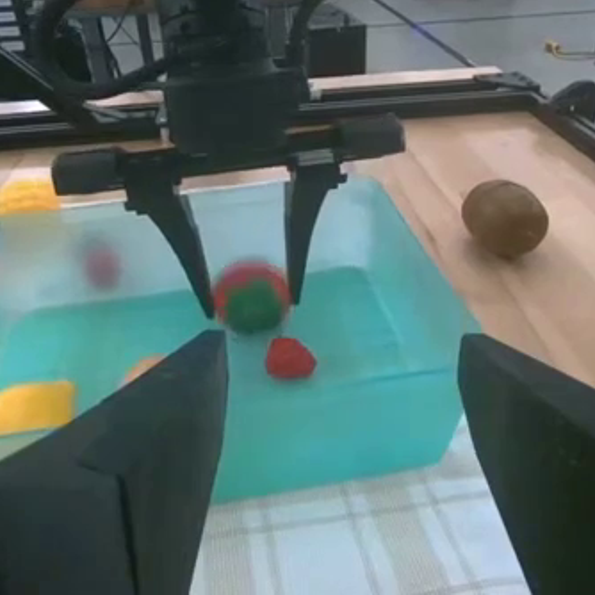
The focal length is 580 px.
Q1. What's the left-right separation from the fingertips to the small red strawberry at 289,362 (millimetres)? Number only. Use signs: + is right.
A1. -13

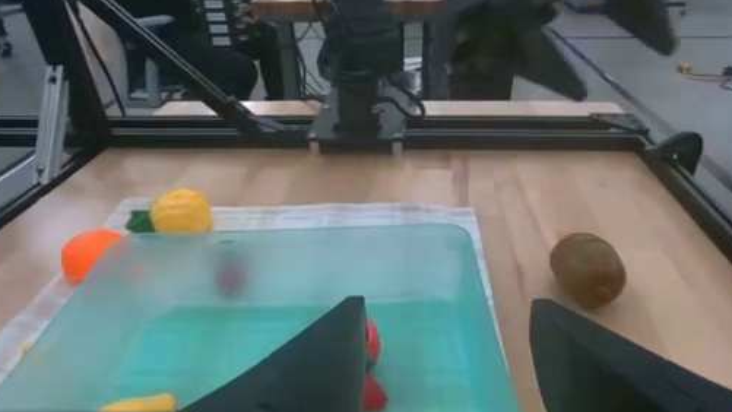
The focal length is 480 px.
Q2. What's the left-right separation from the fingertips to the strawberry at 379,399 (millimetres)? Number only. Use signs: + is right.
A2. -22

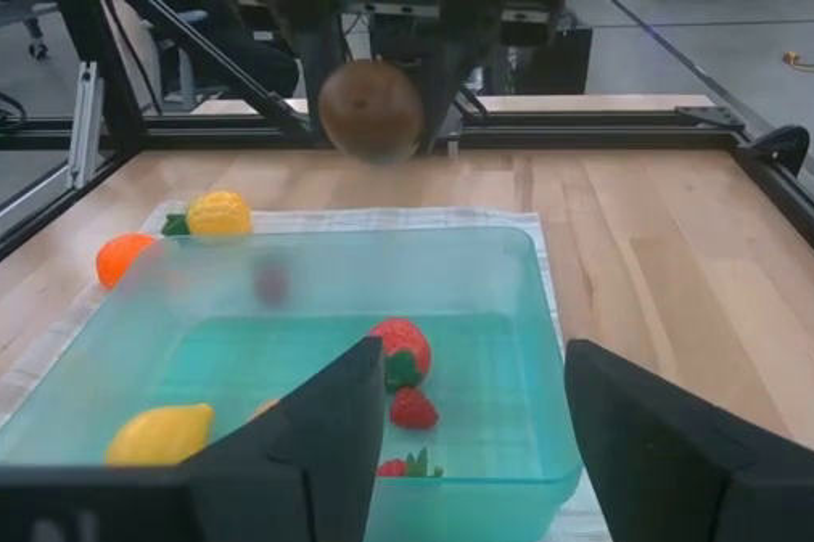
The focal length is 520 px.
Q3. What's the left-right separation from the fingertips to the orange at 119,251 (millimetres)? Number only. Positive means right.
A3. -242

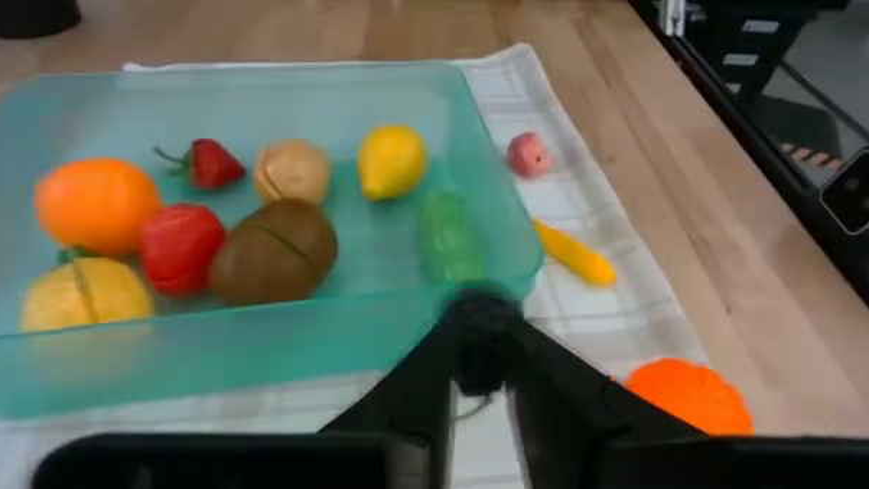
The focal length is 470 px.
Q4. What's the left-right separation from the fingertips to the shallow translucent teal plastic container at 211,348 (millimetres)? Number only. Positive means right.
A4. -100

